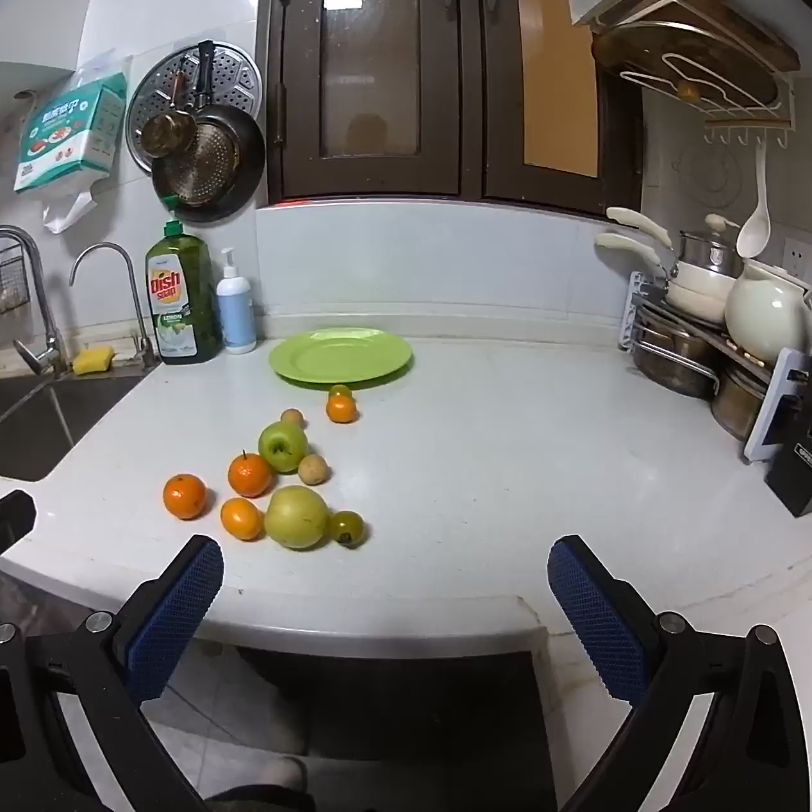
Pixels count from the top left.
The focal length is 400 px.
1. To set a cup down right next to the small orange at [186, 495], which side of the image should it go on, right or left?
left
2. If a marble started at the green apple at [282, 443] and rolled straight toward the left edge of the photo, would it cross the photo's centre line?
no
3. To move the small orange at [186, 495] farther from the middle of the picture, which way would it have to go, right or left?
left
4. Mirror this picture across its vertical midline: is the green bottle at [179, 278] now right or left of centre?
right
5. Which side of the image, left or right, is farther from the green apple?
right
